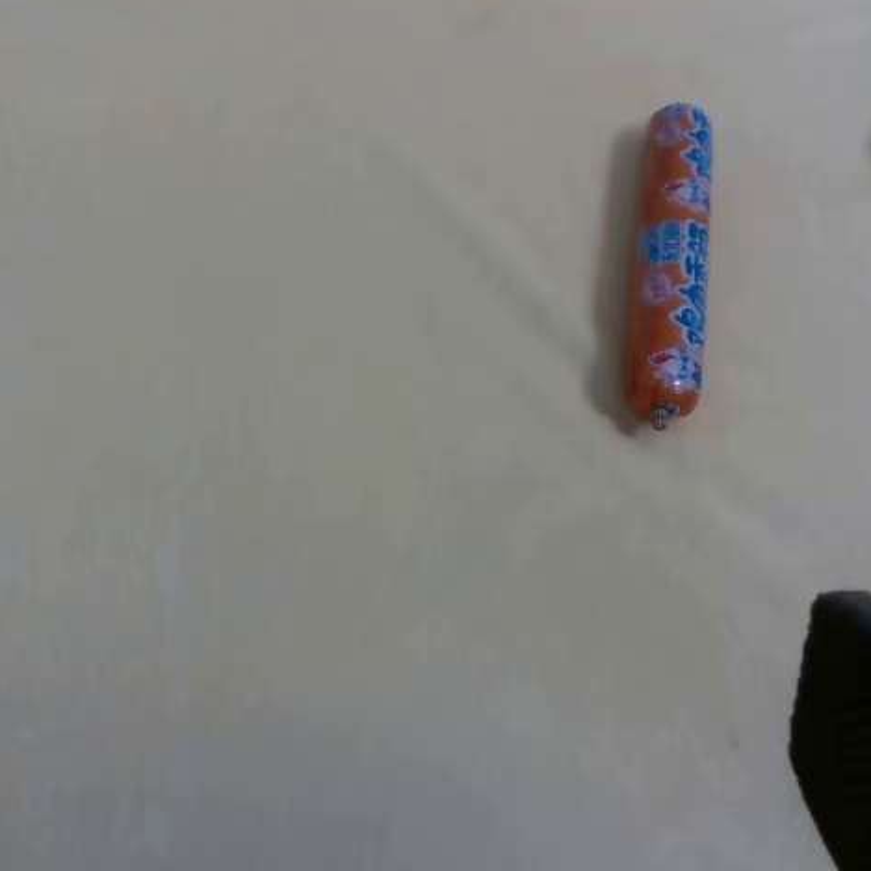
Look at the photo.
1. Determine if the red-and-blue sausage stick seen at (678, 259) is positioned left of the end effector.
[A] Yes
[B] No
B
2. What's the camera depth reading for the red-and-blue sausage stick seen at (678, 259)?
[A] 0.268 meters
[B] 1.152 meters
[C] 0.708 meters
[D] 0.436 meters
D
